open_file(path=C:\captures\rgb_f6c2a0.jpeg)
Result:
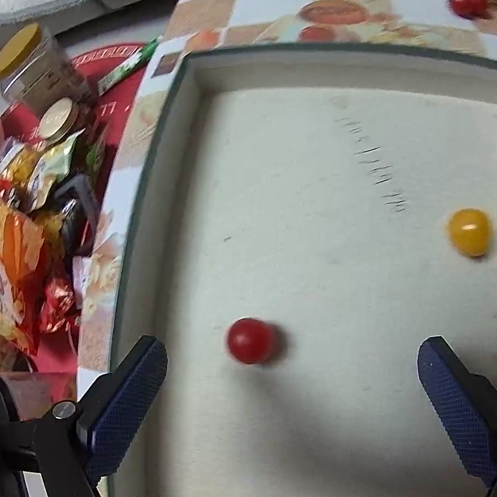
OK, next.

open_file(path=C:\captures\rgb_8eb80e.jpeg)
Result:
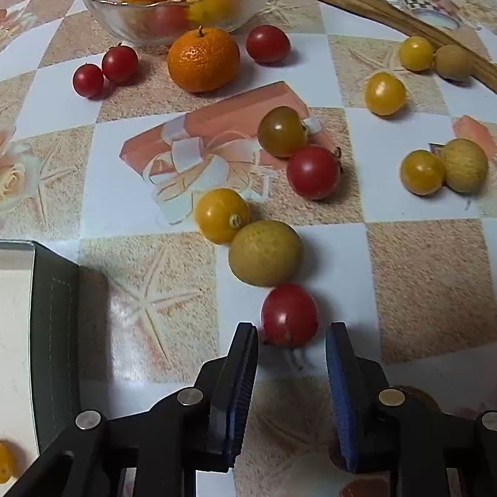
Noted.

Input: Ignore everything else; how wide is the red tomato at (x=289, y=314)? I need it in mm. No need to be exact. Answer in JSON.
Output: {"answer_mm": 22}
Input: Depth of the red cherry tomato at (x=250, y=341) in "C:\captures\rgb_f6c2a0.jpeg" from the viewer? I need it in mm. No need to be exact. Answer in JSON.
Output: {"answer_mm": 135}
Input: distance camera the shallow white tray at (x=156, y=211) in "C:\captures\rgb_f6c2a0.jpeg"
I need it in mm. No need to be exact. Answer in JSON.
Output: {"answer_mm": 164}
